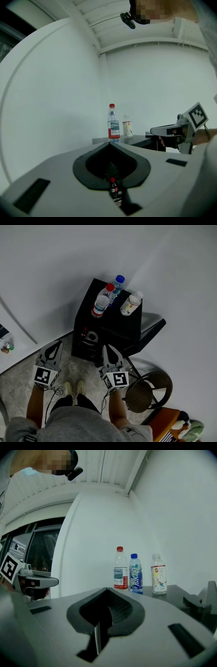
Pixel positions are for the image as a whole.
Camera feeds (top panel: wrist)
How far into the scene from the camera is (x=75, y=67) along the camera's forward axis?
52.7 cm

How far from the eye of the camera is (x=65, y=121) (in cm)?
37.5

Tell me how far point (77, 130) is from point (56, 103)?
0.252m

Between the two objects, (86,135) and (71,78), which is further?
(86,135)

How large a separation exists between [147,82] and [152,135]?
809mm

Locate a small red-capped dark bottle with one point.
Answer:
(114, 188)

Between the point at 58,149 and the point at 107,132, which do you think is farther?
the point at 107,132

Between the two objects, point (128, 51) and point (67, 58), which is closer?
point (67, 58)

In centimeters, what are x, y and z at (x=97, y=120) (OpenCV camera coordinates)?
(-12.8, 14.5, 77.6)

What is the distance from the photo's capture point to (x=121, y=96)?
91.2cm

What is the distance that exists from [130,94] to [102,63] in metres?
0.883

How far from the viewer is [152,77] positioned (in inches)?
32.76

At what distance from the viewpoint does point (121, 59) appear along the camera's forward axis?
1077mm

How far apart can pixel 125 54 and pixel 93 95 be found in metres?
1.162

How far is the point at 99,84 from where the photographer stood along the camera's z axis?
0.989 m

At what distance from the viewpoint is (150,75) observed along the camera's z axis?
847 mm

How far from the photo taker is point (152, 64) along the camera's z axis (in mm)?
868

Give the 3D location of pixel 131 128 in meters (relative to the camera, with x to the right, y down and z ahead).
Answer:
(0.171, 0.152, 0.446)
